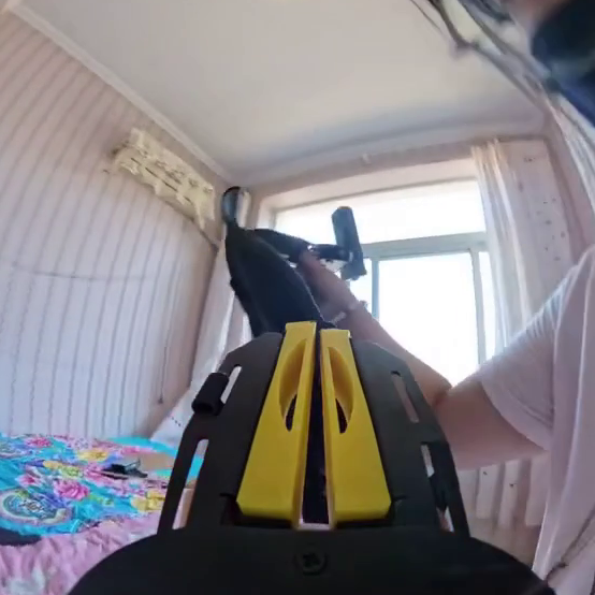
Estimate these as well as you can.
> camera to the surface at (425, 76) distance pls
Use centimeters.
188.4 cm
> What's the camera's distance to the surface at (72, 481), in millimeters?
1054 mm
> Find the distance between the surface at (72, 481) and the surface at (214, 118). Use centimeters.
291.6 cm
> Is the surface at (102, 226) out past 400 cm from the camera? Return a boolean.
false
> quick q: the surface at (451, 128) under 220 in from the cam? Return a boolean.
true
